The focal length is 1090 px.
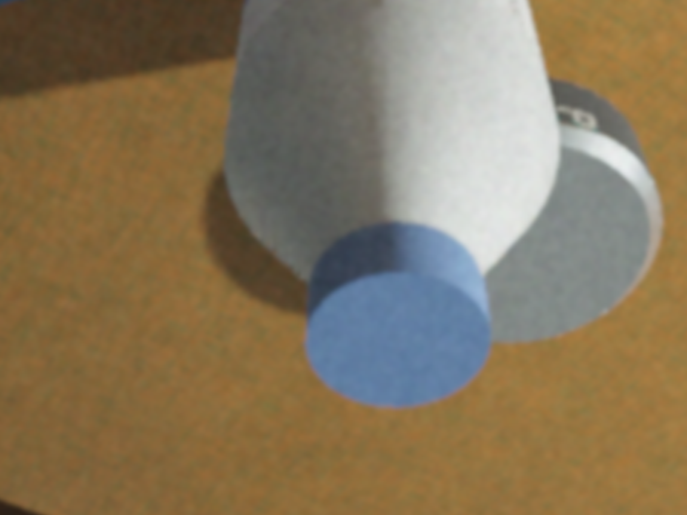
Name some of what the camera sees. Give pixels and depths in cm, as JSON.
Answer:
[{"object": "can", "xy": [578, 228], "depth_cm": 33.2}, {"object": "bottle", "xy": [387, 96], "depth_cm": 19.1}]

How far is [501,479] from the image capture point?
1.505 feet

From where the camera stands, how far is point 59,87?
0.342 m

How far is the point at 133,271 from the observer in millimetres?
388

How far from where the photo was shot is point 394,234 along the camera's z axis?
17.5 centimetres

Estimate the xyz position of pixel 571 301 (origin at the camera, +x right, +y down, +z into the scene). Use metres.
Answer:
(0.072, 0.014, 0.350)

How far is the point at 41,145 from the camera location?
1.164ft

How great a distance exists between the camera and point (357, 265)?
17.2 centimetres

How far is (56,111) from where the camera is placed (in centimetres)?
34.7

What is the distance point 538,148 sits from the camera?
0.207m
